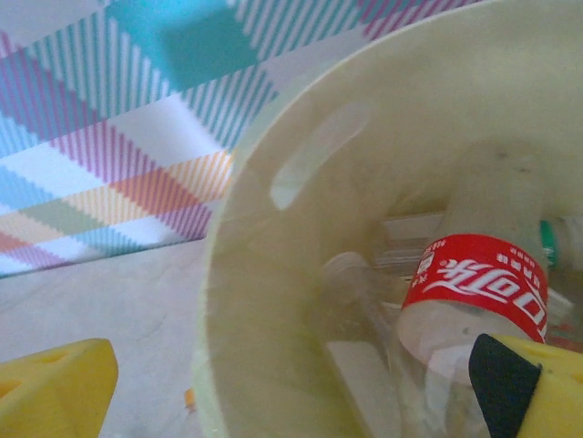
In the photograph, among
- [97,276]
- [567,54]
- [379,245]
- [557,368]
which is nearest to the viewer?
[557,368]

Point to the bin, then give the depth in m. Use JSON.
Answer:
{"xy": [273, 301], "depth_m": 0.214}

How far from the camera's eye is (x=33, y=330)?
0.63 metres

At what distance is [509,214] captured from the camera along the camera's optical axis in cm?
21.4

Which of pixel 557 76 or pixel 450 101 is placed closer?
pixel 557 76

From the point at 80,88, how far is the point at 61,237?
1.177 feet

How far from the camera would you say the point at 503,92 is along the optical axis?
21.4 cm

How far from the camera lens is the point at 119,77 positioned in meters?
0.32

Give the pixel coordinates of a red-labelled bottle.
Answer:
(478,283)

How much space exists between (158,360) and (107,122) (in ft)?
1.09

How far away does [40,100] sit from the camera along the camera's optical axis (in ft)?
1.11

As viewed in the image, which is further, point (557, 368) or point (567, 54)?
point (567, 54)

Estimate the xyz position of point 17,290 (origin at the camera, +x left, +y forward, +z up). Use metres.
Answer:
(0.530, 0.696, -0.138)

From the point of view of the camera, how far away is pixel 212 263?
0.566 ft

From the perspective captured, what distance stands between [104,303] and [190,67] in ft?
1.48

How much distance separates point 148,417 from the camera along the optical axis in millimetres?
474

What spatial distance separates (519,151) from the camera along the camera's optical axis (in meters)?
0.24

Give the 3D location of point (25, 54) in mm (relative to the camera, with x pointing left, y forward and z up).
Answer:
(217, 294, 138)

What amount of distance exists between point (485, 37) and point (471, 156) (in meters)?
0.09
